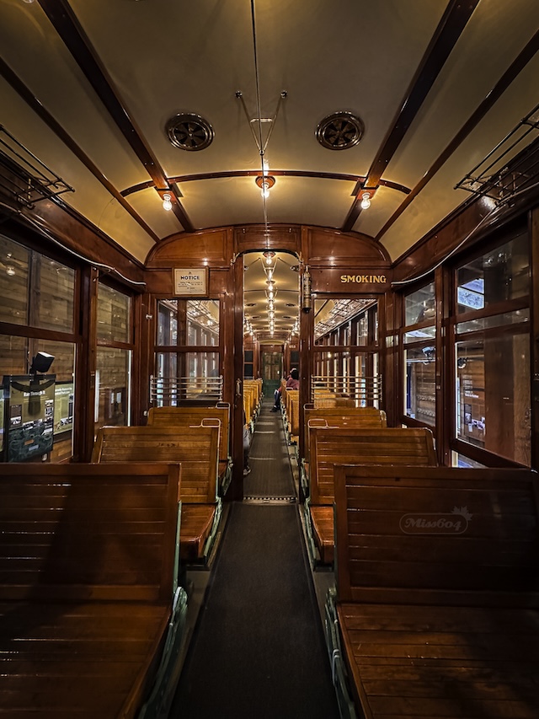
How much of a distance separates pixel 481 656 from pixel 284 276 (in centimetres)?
530

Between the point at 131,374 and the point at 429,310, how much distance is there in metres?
3.35

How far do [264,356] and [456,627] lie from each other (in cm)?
1524

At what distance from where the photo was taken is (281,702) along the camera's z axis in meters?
1.31

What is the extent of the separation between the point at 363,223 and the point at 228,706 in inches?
151

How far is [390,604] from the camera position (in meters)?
1.19

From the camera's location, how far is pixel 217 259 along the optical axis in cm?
362

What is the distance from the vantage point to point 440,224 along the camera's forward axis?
2.68 meters

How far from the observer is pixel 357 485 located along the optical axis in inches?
51.5

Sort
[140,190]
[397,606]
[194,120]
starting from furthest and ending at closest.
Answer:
1. [140,190]
2. [194,120]
3. [397,606]

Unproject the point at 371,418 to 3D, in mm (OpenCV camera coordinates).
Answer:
(920, 530, 2766)

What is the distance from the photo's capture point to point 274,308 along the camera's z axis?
334 inches

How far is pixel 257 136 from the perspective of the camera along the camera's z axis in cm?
212

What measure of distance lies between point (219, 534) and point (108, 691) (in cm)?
183

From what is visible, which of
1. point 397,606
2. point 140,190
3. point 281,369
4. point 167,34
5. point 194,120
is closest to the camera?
point 397,606

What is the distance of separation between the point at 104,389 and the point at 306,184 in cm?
276

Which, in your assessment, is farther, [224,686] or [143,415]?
[143,415]

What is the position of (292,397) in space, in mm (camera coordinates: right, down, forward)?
(415, 679, 5512)

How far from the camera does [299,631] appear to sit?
166cm

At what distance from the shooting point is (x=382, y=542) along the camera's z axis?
1248 mm

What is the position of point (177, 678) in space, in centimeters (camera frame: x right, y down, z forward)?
(-42, 146, 141)

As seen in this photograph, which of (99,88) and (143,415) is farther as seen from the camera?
(143,415)

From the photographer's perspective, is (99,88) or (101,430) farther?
(101,430)
